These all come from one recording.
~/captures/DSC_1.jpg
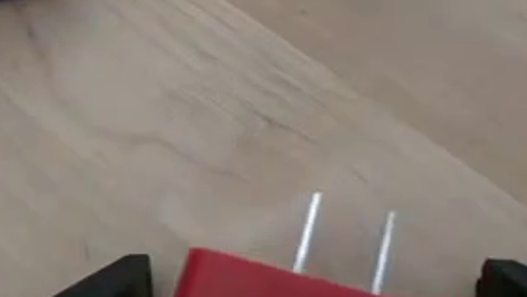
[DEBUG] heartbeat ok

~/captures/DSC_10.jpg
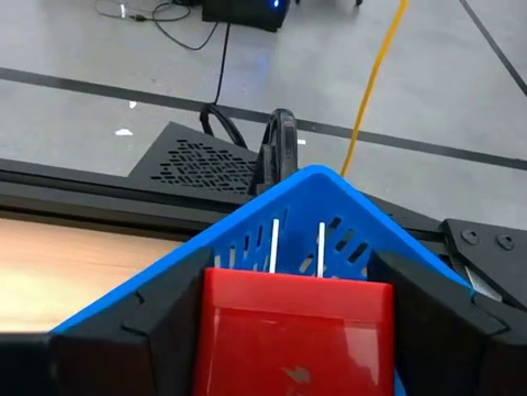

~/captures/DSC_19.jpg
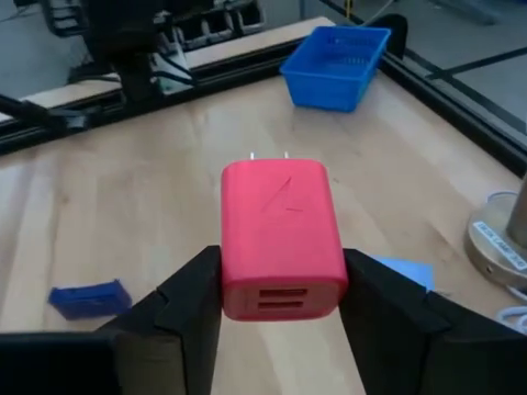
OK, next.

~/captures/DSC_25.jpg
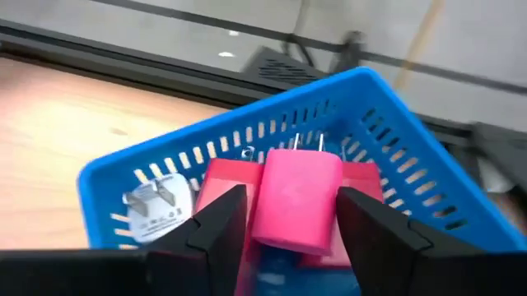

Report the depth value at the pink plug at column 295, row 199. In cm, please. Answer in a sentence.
The pink plug at column 295, row 199 is at a depth of 8.9 cm.
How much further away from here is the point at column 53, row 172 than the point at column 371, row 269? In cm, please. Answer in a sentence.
Taking the point at column 371, row 269 as the reference, the point at column 53, row 172 is farther away by 8.4 cm.
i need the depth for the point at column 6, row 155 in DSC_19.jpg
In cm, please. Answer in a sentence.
Looking through the camera, the point at column 6, row 155 in DSC_19.jpg is about 51.7 cm away.
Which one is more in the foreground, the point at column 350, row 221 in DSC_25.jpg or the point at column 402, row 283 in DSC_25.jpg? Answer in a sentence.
Looking at the point at column 350, row 221 in DSC_25.jpg and the point at column 402, row 283 in DSC_25.jpg, what sits nearer the lens is the point at column 402, row 283 in DSC_25.jpg.
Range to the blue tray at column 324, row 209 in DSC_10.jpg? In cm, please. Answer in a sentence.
The camera is separated from the blue tray at column 324, row 209 in DSC_10.jpg by 13.7 cm.
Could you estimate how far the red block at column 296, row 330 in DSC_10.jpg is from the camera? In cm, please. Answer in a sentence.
The scene depth at the red block at column 296, row 330 in DSC_10.jpg is 7.7 cm.
